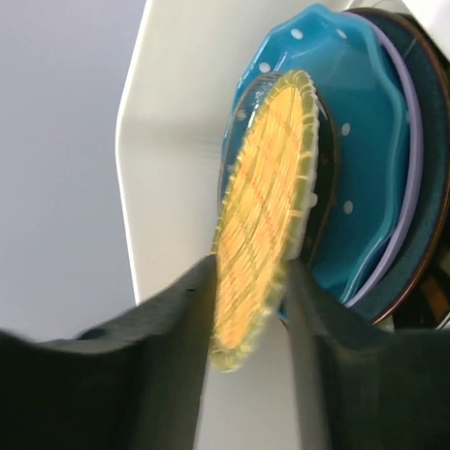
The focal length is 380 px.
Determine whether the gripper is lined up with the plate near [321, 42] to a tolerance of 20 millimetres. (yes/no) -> No.
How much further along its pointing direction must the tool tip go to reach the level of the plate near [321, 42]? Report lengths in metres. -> Around 0.149 metres.
